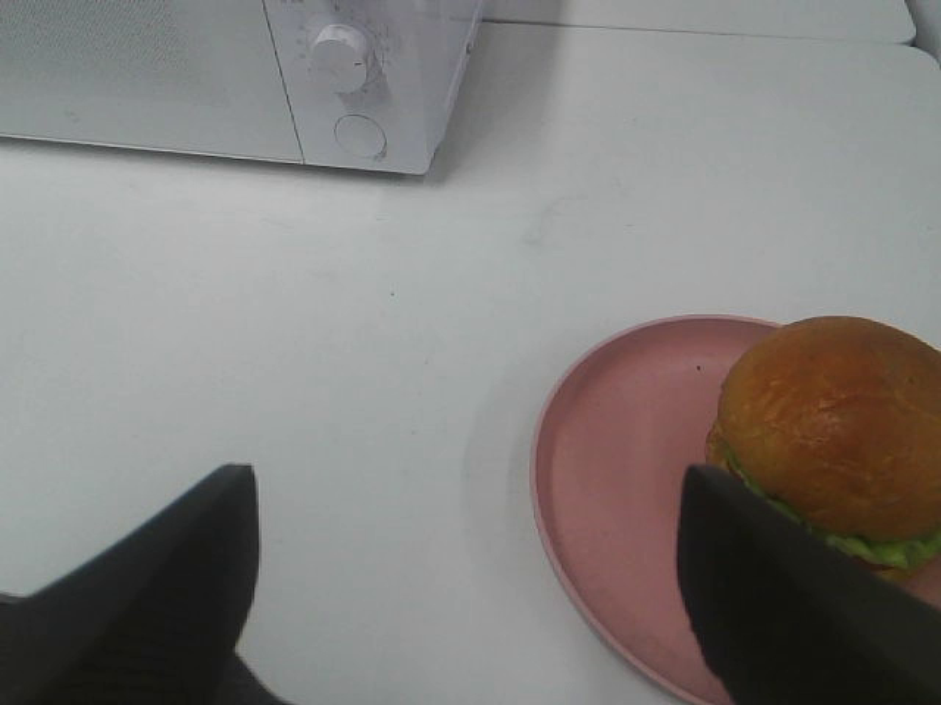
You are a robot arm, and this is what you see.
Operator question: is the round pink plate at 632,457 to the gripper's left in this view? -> No.
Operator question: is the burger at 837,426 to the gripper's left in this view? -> No.
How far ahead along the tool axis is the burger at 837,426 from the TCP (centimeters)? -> 15.4cm.
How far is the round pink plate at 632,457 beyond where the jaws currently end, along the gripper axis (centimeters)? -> 23.9cm.
